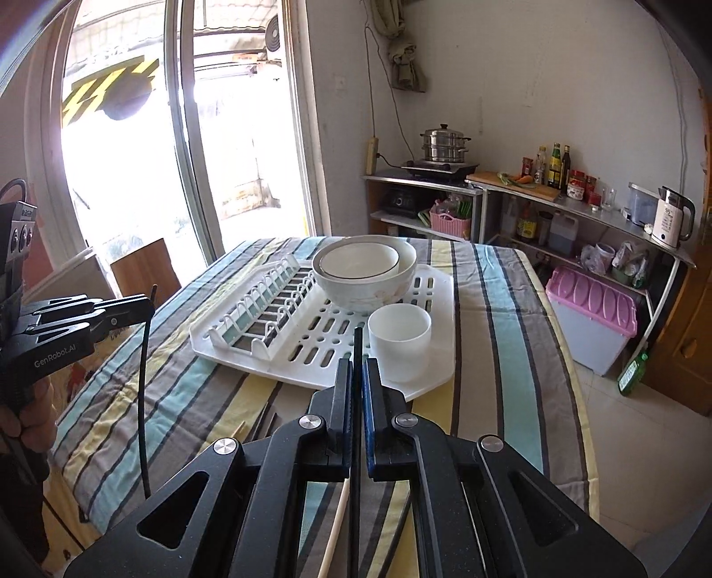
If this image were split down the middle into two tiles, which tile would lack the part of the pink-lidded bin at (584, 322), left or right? Left
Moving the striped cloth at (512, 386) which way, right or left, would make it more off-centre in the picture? Right
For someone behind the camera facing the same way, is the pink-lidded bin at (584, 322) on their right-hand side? Yes
